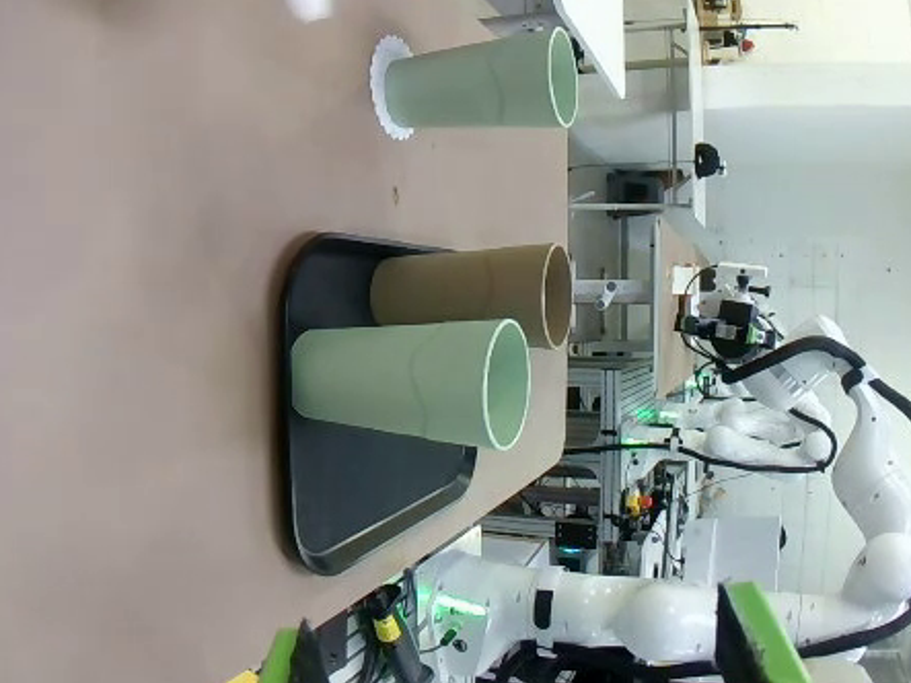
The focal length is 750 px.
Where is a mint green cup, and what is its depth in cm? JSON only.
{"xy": [449, 383], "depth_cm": 43.8}
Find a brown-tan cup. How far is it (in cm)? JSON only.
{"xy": [504, 282], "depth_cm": 56.5}
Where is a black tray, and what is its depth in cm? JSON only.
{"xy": [358, 486], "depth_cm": 60.6}
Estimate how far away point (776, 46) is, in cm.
386.6
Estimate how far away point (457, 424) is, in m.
0.45
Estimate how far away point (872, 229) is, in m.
4.49
